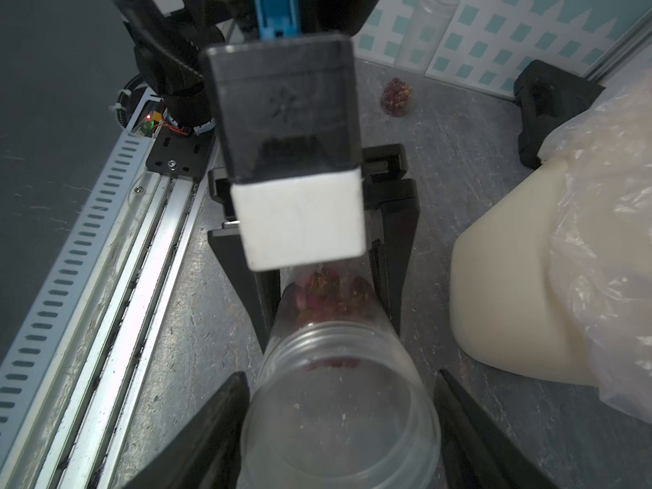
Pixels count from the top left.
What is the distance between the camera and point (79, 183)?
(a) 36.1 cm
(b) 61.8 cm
a
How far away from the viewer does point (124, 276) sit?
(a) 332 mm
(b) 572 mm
a
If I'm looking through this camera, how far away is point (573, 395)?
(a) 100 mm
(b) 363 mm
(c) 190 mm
b
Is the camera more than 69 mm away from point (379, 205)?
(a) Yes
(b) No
a
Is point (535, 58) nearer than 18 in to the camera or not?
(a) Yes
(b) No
b
